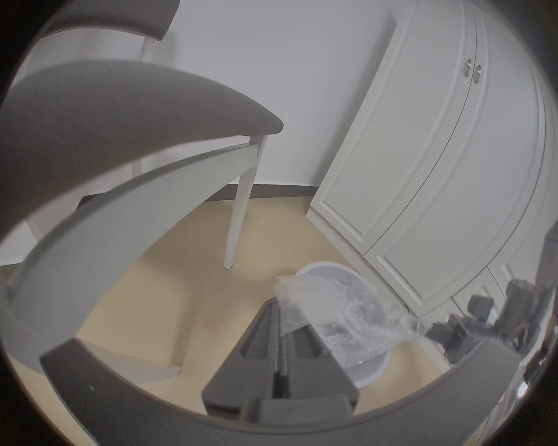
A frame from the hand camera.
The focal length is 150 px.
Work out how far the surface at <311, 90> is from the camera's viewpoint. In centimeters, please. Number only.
56.1
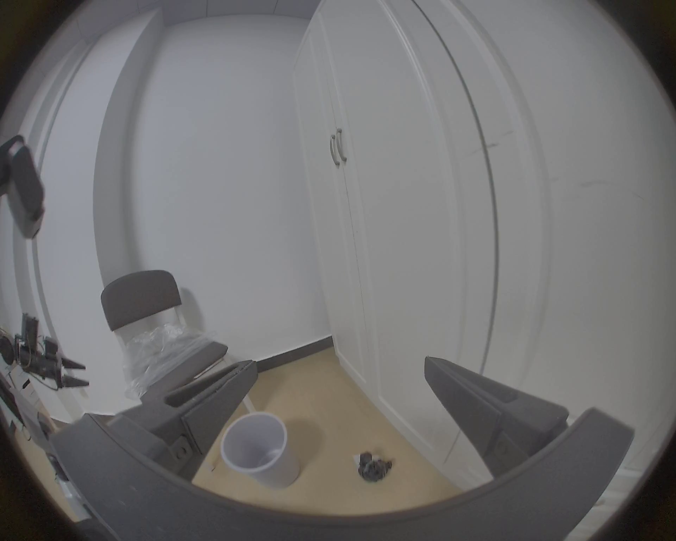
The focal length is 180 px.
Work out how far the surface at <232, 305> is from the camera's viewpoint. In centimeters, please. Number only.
95.3
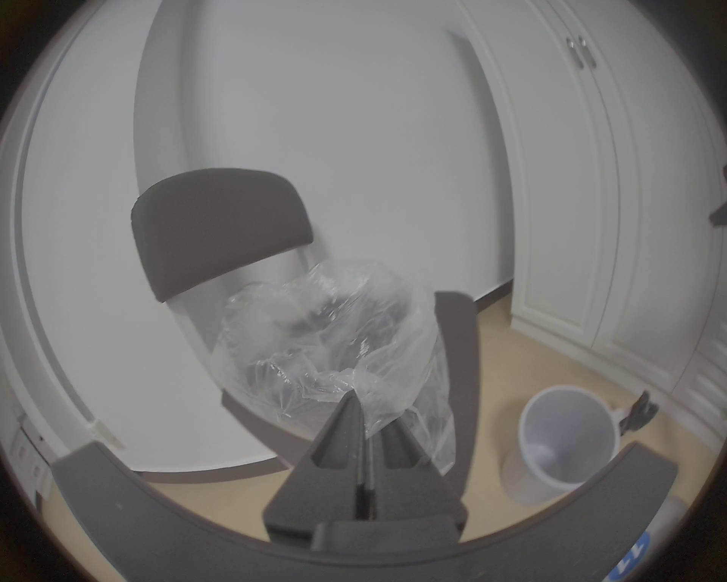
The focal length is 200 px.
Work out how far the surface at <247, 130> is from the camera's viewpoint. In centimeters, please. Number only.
43.0
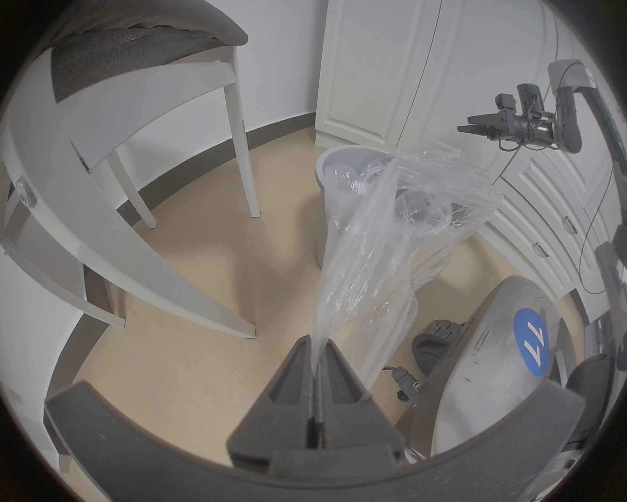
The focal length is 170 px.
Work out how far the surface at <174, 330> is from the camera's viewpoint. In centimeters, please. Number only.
29.3
